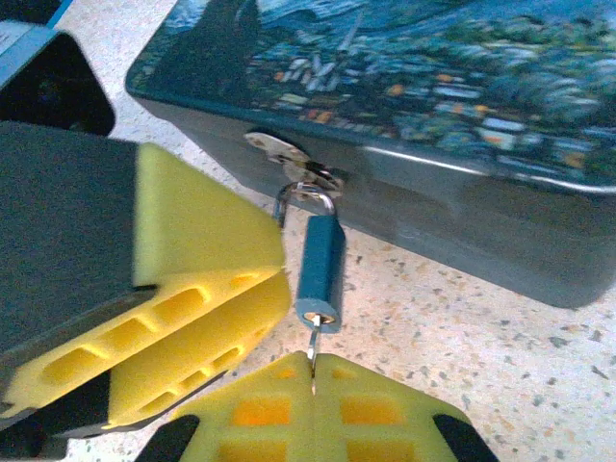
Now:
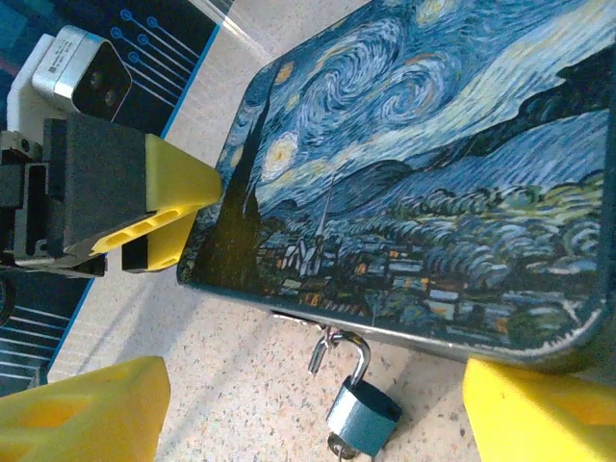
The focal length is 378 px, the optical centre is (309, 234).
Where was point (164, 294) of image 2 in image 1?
hidden
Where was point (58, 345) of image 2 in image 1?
out of view
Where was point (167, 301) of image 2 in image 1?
hidden
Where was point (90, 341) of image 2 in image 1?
out of view
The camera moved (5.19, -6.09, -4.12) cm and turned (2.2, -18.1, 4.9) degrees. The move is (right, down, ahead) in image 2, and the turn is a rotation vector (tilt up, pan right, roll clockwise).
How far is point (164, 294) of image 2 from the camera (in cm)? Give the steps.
Match in image 1: hidden, so can't triangulate
Estimated depth ≈ 37.8 cm
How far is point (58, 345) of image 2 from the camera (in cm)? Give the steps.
Match in image 1: out of view, so can't triangulate
Estimated depth ≈ 65.6 cm
